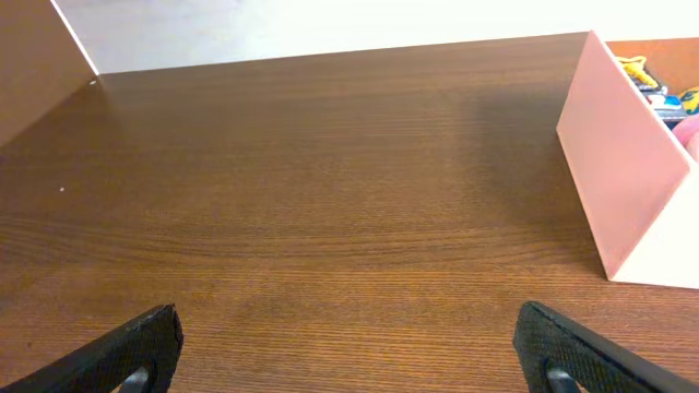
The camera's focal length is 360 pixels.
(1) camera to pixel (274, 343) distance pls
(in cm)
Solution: I'd estimate 23.8 centimetres.
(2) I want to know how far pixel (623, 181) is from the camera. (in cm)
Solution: Pixel (623, 181) sits about 23.1 centimetres away.
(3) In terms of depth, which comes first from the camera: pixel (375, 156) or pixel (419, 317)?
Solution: Closer: pixel (419, 317)
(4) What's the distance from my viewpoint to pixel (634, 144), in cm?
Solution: Close to 22.0 centimetres.
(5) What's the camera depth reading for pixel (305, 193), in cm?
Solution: 34.3 centimetres, roughly.
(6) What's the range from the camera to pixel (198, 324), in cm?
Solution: I'd say 25.5 centimetres.
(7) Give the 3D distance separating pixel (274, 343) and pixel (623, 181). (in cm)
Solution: Around 25.5 centimetres.
